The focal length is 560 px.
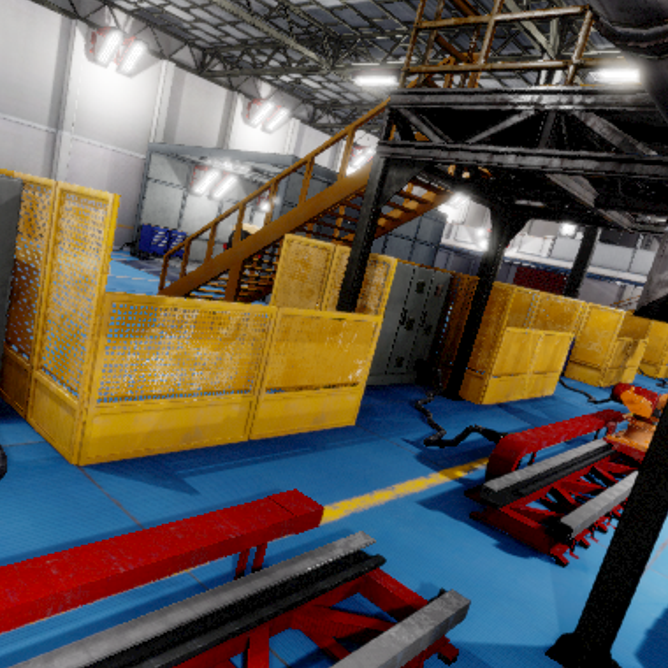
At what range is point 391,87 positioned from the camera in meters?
25.0

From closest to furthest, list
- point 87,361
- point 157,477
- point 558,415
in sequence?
1. point 87,361
2. point 157,477
3. point 558,415

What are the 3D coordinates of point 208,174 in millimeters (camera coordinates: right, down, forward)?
(-5268, -6484, 22918)

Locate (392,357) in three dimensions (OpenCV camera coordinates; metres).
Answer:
(1.00, 0.46, 10.40)

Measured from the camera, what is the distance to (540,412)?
1158 cm

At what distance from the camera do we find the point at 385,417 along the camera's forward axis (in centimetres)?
837

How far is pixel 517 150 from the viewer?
20.3 feet

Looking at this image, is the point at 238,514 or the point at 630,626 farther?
the point at 630,626

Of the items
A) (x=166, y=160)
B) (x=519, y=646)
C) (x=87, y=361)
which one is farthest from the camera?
(x=166, y=160)

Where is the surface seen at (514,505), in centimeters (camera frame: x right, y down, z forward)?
(175, 172, 579)

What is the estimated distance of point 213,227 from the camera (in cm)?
1159

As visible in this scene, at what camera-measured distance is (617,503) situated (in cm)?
637

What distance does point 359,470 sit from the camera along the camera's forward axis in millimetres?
6063

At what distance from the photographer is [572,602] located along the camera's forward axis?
4565 millimetres

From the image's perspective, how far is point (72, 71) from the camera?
20.2 metres

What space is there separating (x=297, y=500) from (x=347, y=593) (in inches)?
27.0

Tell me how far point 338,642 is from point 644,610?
286 cm

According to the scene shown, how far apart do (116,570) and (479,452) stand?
6.17m

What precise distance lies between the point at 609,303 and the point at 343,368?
41180mm

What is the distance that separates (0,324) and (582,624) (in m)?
5.15

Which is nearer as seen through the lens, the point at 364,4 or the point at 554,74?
the point at 554,74

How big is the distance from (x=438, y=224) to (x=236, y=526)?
75.3 feet

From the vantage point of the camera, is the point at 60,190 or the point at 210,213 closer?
the point at 60,190
